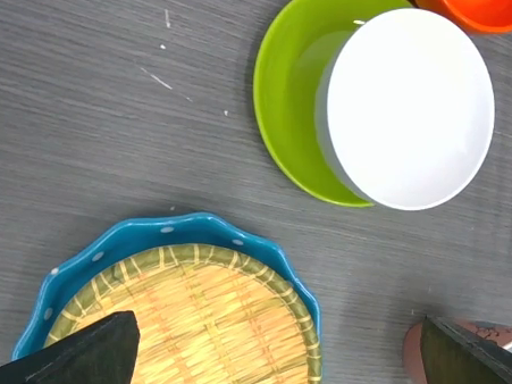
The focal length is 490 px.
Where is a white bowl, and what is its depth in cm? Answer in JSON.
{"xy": [404, 94], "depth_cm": 29.2}
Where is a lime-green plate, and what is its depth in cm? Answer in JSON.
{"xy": [315, 25], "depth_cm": 33.0}
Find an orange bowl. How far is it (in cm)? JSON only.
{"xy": [492, 9], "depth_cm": 33.9}
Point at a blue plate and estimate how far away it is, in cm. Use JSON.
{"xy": [136, 235], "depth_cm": 29.7}
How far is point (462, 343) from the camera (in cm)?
11.4
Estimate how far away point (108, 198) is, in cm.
31.1
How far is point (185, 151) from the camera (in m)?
0.323
